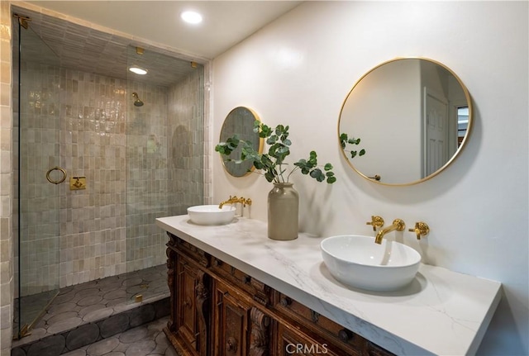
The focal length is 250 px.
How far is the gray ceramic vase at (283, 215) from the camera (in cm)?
135.4
